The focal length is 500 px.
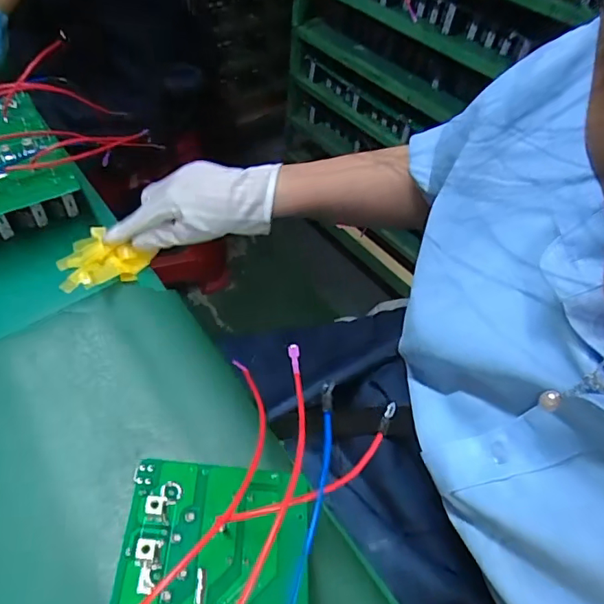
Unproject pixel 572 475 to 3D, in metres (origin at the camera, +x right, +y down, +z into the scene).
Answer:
(0.138, 0.088, 0.274)

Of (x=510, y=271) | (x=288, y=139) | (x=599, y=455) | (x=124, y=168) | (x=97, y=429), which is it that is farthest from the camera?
(x=288, y=139)

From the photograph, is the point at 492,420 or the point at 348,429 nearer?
the point at 492,420

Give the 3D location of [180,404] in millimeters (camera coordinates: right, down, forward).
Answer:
(-104, 86, 430)

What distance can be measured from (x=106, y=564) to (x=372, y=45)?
110.3 cm

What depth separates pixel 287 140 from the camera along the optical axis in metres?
1.359

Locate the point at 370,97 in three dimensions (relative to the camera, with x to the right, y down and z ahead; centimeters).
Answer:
(15.5, -47.2, 113.4)

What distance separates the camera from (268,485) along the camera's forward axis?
0.338m

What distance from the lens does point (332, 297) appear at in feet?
5.165

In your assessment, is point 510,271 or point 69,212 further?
point 69,212

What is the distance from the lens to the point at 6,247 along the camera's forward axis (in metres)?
0.515

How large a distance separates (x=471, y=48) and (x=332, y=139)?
0.493 metres

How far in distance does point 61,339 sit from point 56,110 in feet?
1.832

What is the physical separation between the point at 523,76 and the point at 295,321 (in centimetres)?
126.5

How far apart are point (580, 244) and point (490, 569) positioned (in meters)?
0.204

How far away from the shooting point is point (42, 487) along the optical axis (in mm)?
373

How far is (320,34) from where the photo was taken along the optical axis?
46.27 inches

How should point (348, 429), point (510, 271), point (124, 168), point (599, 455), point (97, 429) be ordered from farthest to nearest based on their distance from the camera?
point (124, 168) > point (348, 429) > point (97, 429) > point (510, 271) > point (599, 455)

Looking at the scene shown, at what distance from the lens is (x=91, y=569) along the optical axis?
34.5cm

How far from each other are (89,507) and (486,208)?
1.138 ft

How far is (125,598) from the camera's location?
28.6 cm

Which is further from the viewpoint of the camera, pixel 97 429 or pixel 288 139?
pixel 288 139

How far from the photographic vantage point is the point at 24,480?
0.374m
